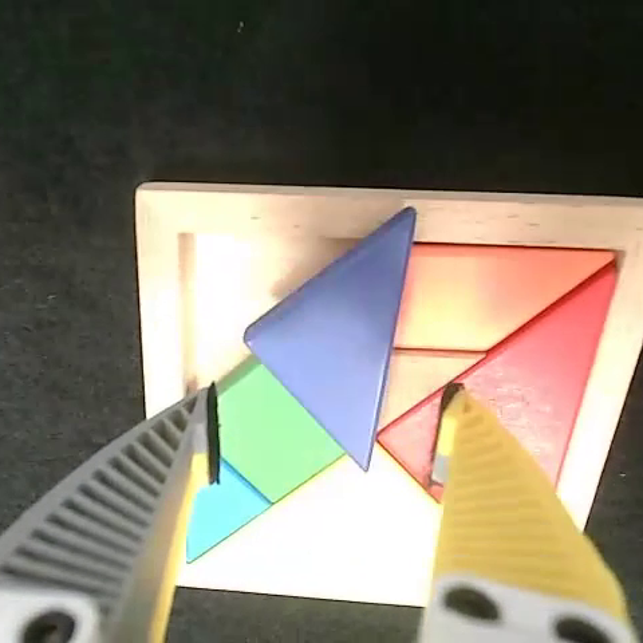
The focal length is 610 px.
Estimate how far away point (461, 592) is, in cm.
7.4
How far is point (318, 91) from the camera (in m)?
0.131
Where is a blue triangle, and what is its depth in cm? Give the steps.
Pixel: (324, 340)
Edge pixels: (263, 314), (393, 339)
Size in pixels = sqrt((393 - 263)^2 + (339 - 314)^2) = 132 px
Physical size ≈ 2.9 cm
Depth = focal length * physical size / size in pixels = 610 * 2.9 / 132 = 13.4 cm
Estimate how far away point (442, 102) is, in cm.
13.0
